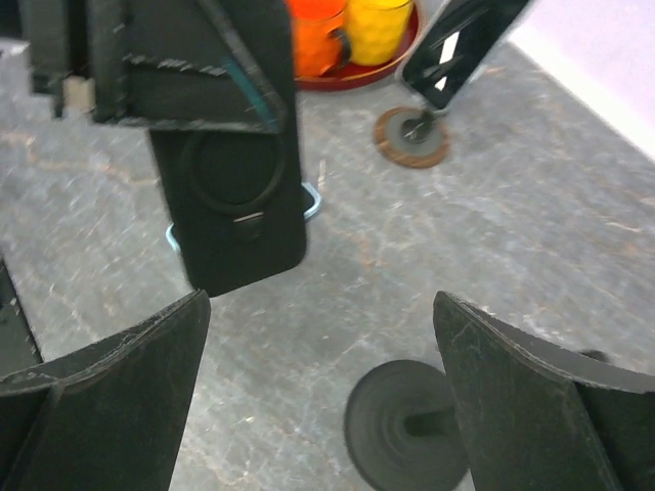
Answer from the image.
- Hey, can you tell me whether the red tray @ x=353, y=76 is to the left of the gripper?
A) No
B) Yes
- A
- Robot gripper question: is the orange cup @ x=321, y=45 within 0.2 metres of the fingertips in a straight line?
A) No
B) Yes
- A
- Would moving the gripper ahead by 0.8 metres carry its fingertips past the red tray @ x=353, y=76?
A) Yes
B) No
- A
